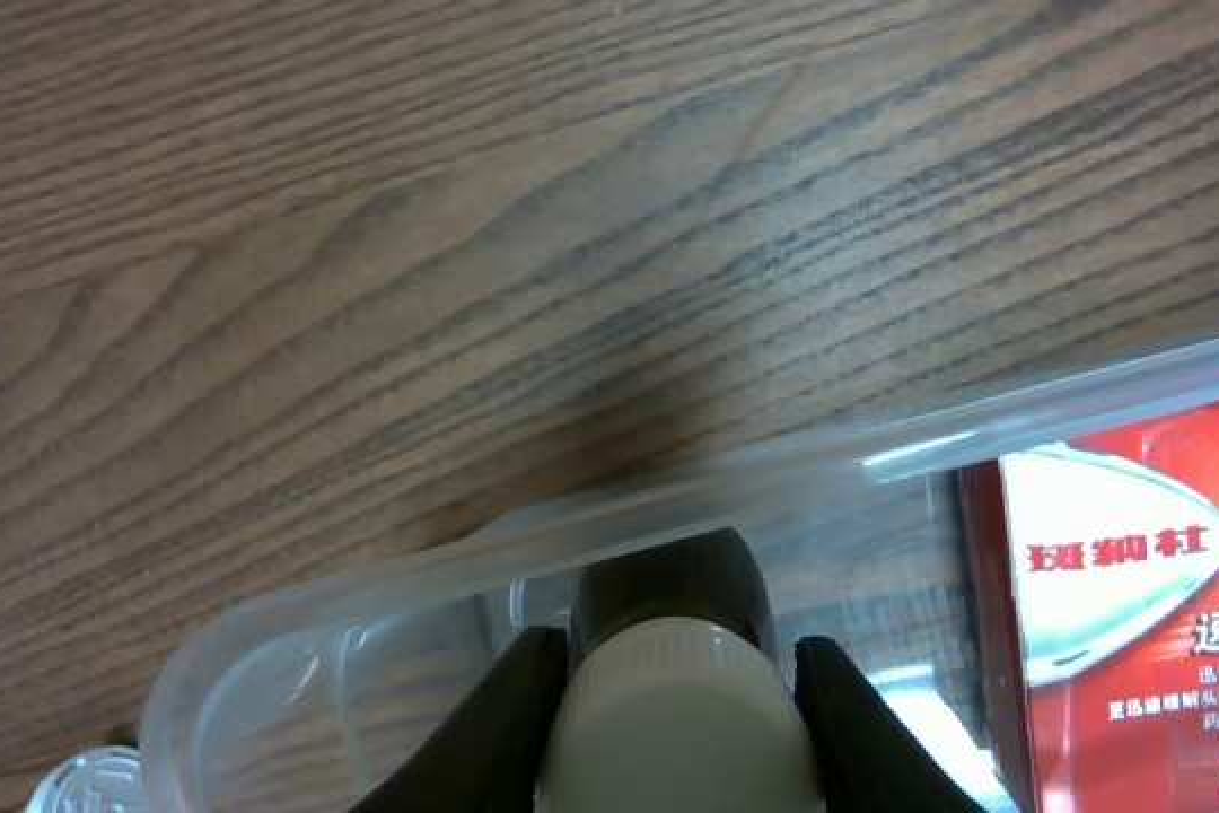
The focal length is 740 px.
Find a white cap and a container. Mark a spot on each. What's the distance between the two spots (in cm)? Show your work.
White cap: pixel (680, 735), depth ≈ 7.7 cm
Container: pixel (303, 692), depth ≈ 19.5 cm
Offset in the image plane ≈ 10.9 cm
Depth offset = 19.5 - 7.7 = 11.8 cm
Total distance = sqrt(offset in the image plane^2 + depth offset^2) = sqrt(10.9^2 + 11.8^2) = 16.1 cm
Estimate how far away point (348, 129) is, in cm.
18.5
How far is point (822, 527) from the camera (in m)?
0.18
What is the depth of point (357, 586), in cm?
19.2
